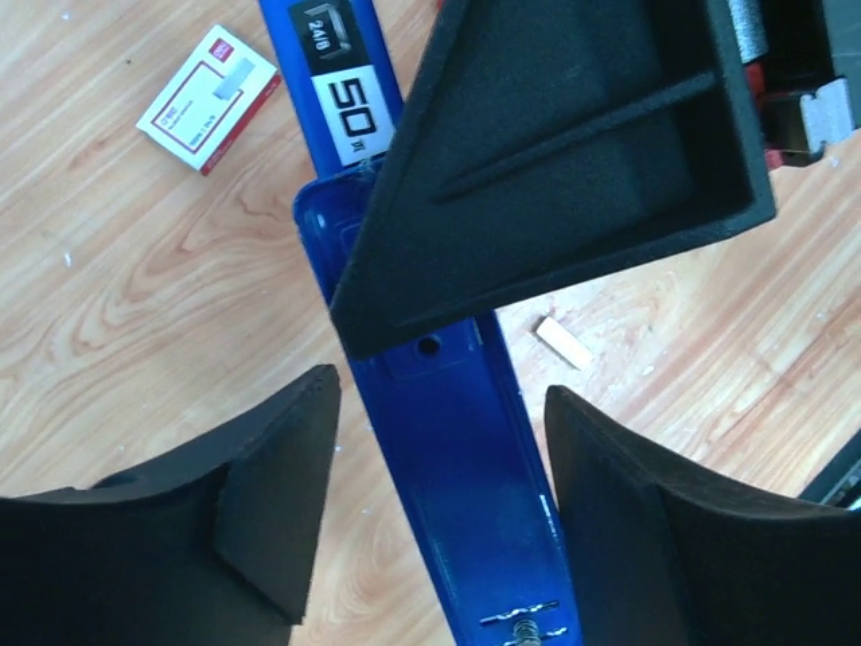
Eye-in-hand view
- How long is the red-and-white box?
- Best guess, 6.9 cm.
